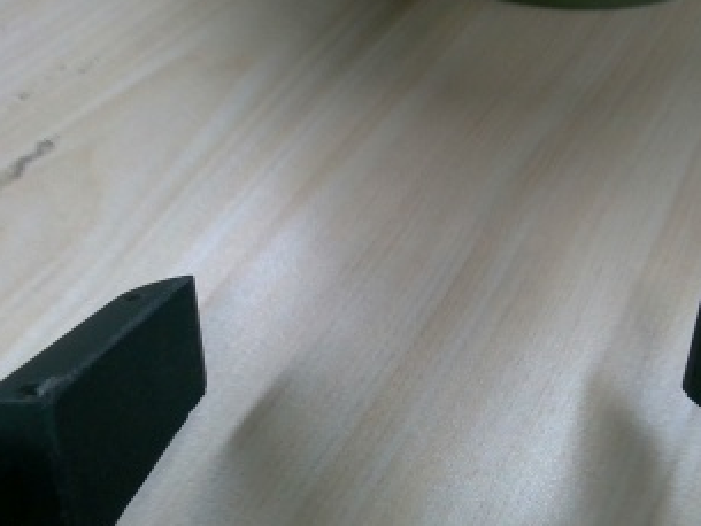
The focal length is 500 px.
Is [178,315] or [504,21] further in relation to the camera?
[504,21]

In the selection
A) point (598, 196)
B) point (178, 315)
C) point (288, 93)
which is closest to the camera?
point (178, 315)

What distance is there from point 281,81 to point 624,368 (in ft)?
0.420

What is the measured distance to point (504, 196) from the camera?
0.134 metres

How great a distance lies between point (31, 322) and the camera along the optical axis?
126 mm

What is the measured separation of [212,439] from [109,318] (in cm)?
4.7

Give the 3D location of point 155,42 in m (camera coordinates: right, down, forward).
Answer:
(-0.065, -0.074, 0.171)

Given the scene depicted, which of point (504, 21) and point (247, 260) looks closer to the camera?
point (247, 260)

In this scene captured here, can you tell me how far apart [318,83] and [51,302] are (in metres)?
0.096

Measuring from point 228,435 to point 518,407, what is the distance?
6.3cm

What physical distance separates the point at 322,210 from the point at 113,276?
0.055m

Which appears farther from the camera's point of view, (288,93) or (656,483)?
(288,93)

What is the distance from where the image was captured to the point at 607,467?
101 millimetres

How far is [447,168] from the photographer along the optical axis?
0.457 ft

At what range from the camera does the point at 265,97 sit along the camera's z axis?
0.156m

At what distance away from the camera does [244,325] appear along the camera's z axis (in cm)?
12.2

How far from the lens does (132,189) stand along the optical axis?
14.3cm

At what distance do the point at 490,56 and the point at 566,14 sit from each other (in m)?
0.036

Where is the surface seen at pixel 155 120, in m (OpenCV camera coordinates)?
(-0.058, -0.043, 0.154)

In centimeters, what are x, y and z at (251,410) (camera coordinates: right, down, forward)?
(-2.1, 3.2, 11.2)

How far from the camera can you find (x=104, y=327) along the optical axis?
0.072 meters

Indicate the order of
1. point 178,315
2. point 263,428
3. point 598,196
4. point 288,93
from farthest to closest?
point 288,93 → point 598,196 → point 263,428 → point 178,315

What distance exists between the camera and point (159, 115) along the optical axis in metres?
0.155
